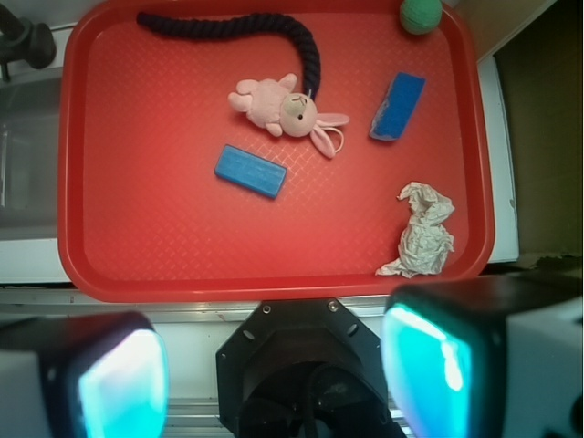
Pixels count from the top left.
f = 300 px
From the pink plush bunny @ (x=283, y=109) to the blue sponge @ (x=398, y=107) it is 11.3 centimetres.
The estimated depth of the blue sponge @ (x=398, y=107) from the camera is 28.7 centimetres.
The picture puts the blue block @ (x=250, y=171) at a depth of 28.5 centimetres.
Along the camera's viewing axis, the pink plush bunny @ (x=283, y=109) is 27.2 centimetres out.
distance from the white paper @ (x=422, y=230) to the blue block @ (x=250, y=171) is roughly 17.1 centimetres
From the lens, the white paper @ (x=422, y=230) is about 27.7 centimetres away.
